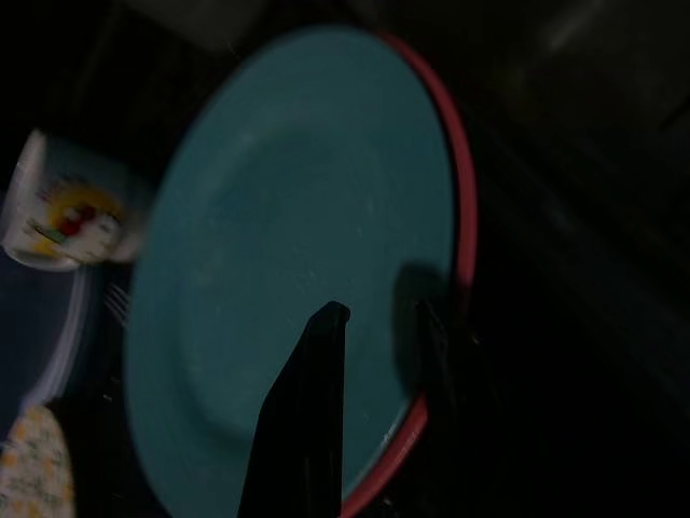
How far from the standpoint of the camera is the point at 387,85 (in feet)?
0.511

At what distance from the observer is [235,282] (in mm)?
228

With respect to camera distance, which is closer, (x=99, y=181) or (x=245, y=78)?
(x=245, y=78)

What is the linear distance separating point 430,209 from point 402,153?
28mm

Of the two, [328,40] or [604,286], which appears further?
[328,40]

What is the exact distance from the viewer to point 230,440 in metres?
0.190

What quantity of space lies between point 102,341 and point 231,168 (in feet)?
0.687

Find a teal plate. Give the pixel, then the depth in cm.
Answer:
[292,248], 20.0 cm

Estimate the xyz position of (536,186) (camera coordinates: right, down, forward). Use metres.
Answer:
(0.069, -0.026, 0.161)

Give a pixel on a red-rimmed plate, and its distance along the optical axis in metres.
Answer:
(466,216), 0.116 metres

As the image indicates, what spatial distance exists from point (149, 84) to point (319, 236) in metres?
0.326

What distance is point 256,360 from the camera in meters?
0.198

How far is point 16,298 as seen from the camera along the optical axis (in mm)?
361

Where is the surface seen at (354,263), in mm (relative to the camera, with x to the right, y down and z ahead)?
(2, 3, 166)

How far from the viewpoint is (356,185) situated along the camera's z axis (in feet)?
0.572

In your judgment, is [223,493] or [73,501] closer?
[223,493]

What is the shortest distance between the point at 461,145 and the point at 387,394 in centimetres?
7.4

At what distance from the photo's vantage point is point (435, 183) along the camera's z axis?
0.129m

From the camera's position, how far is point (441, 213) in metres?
0.124
